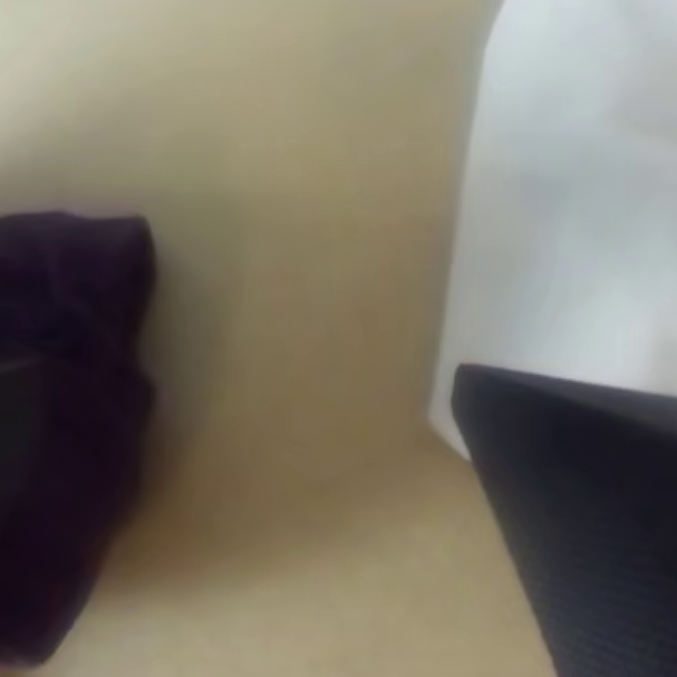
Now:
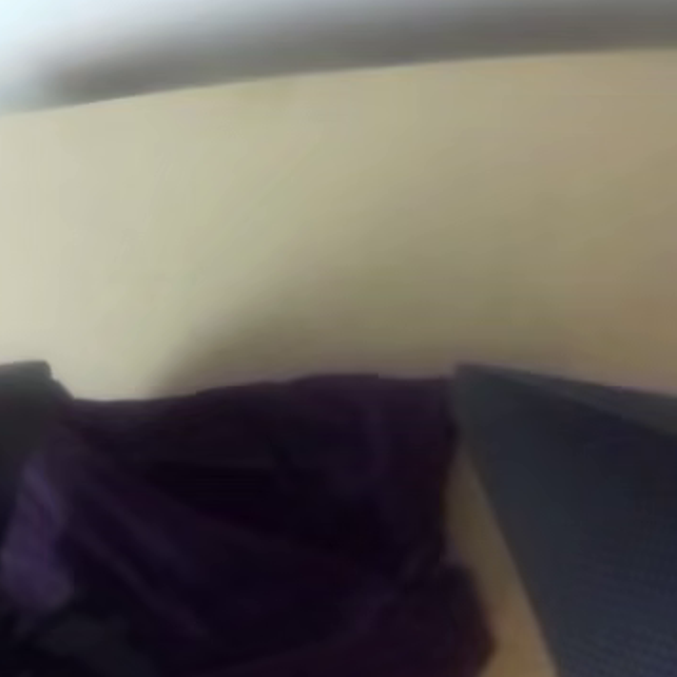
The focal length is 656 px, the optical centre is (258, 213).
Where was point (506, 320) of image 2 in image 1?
[214, 166]
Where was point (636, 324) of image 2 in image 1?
[355, 170]
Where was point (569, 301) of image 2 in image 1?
[283, 147]
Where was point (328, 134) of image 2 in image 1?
[75, 6]
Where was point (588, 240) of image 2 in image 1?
[312, 90]
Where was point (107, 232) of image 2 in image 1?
out of view
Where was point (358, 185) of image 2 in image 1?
[92, 48]
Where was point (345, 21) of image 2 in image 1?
out of view
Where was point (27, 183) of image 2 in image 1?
out of view
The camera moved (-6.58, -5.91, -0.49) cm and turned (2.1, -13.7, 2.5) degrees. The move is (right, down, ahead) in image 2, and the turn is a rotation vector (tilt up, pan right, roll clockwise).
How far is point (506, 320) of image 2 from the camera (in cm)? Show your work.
In image 1: (214, 166)
Lens distortion: too large to triangulate
Estimated depth: about 28.0 cm
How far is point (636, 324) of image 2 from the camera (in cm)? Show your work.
In image 1: (355, 170)
Lens distortion: too large to triangulate
Estimated depth: about 24.7 cm
